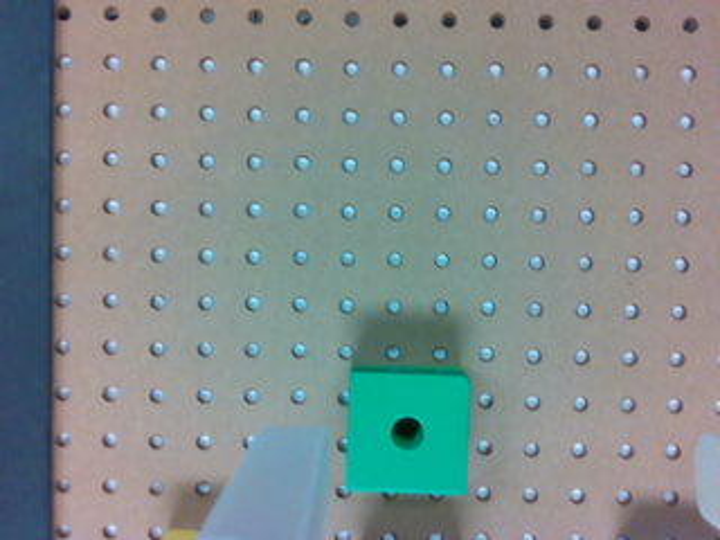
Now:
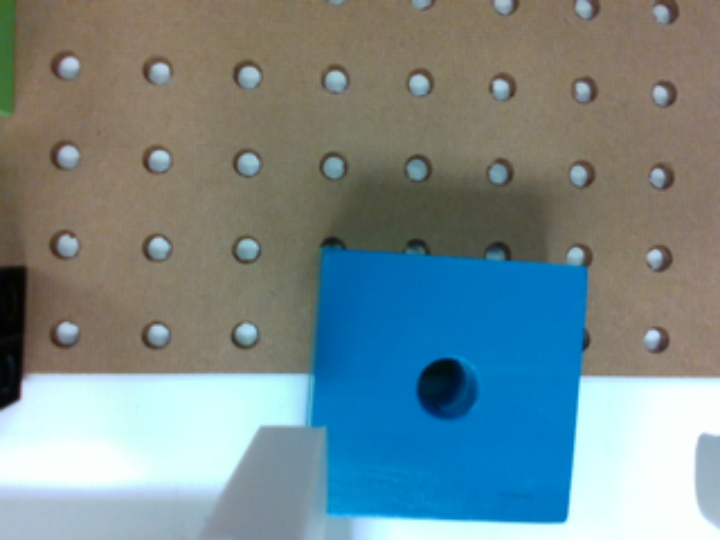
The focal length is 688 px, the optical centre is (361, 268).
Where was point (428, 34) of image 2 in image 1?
[679, 427]
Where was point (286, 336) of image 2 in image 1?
out of view
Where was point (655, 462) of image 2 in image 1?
out of view
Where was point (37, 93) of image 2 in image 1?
[470, 463]
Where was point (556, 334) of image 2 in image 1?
out of view
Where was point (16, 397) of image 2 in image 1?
out of view
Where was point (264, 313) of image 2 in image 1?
out of view
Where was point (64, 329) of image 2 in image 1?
out of view
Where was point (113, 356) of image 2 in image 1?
out of view
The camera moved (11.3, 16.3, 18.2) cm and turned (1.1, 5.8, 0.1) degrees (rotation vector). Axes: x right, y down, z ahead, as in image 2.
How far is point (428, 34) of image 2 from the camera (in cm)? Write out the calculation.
Match in image 1: (679, 427)
Lens distortion: small
With the camera's turn undone = (679, 427) rotated by (-1.1, -5.8, -0.1) degrees = (599, 434)
Shift in y = 434 − 34 = 400 px
Pixels from centre = 434 − 268 = 166 px
Depth = (focal length × move down − pixels from centre × move ahead) / shift = (688 × 16.3 − 166 × 18.2) / 400 = (11214.4 − 3021.2) / 400 = 8193.2 / 400 = 20.5 cm
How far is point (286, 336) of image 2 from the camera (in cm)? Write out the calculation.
Match in image 1: out of view, so can't triangulate
Estimated depth ≈ 20.5 cm
